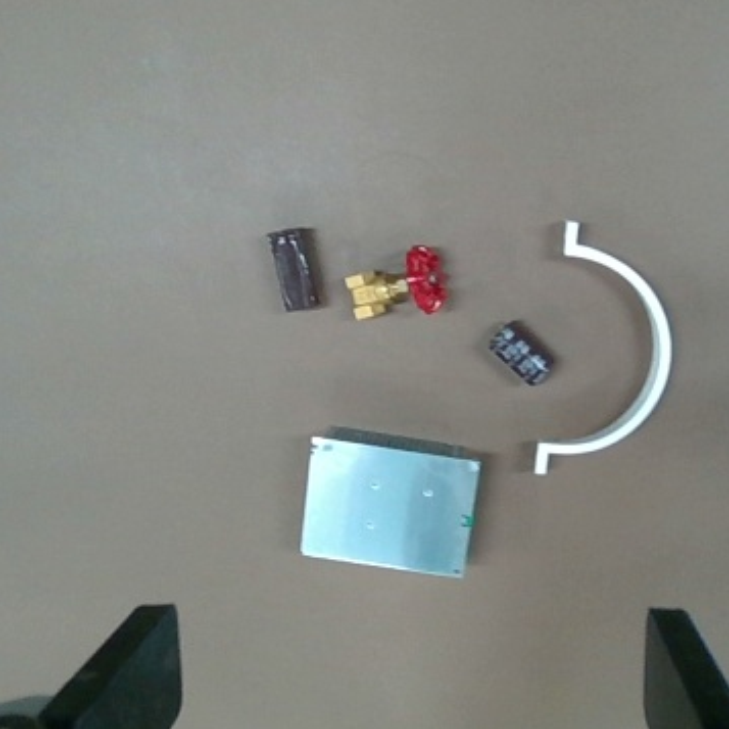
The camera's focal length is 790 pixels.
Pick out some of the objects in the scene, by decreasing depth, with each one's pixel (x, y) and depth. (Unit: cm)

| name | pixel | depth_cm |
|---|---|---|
| silver metal box | [372, 499] | 61.7 |
| white curved handle | [652, 391] | 61.0 |

